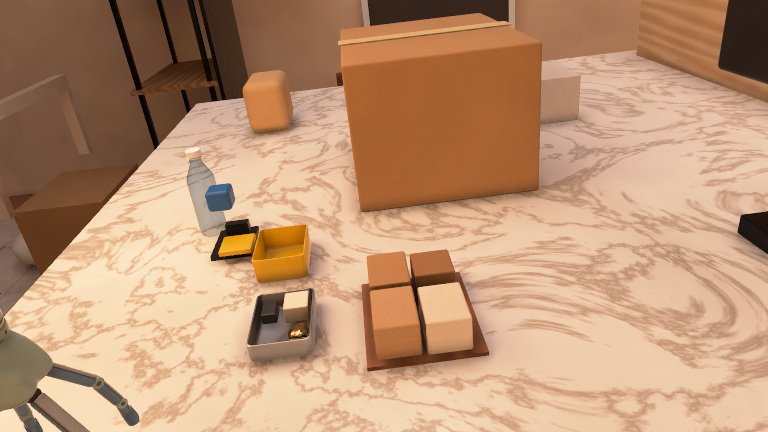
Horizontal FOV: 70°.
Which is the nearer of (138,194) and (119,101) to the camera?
(138,194)

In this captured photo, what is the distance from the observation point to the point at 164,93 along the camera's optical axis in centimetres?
377.6

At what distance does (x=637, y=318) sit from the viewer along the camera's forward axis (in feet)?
2.75

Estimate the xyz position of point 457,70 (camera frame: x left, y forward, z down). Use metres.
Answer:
(-0.153, 1.138, -0.303)

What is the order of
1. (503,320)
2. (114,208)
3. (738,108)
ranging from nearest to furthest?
1. (503,320)
2. (114,208)
3. (738,108)

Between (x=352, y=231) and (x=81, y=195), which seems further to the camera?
(x=81, y=195)

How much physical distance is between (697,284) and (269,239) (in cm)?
79.6

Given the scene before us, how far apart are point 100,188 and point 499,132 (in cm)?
245.2

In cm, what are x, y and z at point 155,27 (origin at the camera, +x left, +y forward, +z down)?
(150.1, 358.5, -123.8)

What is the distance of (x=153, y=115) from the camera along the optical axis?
12.587 ft

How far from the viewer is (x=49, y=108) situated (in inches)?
148.11

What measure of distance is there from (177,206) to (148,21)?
2677 millimetres

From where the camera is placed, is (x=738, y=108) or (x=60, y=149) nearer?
(x=738, y=108)

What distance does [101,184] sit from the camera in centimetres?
296.1

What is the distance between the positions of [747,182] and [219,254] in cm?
115.2

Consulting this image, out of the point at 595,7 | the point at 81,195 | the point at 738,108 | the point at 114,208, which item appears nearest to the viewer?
the point at 114,208

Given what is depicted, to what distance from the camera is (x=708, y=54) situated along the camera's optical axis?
190.4cm

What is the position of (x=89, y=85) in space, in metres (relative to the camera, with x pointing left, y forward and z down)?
(2.005, 3.715, -0.888)

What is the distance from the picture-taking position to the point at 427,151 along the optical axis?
47.71 inches

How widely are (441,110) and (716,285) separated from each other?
609mm

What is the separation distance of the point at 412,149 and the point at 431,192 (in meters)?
0.12

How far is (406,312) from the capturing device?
80.4 centimetres

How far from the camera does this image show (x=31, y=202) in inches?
111.35
